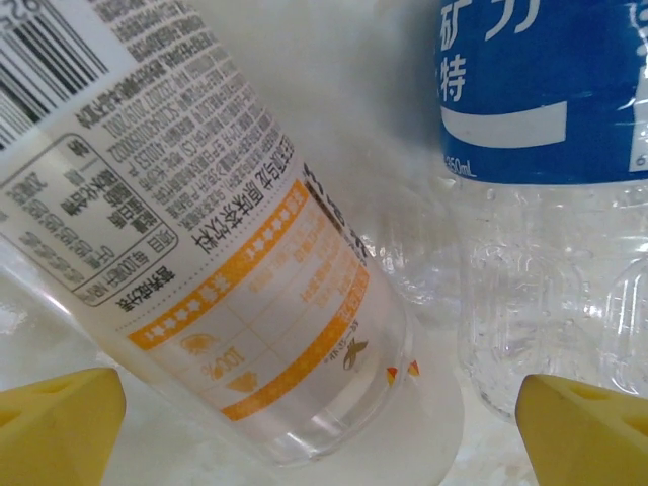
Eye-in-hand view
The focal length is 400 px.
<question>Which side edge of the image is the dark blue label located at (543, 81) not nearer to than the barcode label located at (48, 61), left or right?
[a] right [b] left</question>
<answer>[b] left</answer>
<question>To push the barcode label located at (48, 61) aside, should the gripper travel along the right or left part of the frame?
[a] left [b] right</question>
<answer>[a] left</answer>
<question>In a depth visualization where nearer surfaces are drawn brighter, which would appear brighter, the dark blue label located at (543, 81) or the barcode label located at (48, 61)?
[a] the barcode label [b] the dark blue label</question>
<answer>[a] the barcode label</answer>
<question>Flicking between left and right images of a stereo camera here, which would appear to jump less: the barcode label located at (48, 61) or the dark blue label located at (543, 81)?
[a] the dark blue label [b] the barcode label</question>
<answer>[a] the dark blue label</answer>
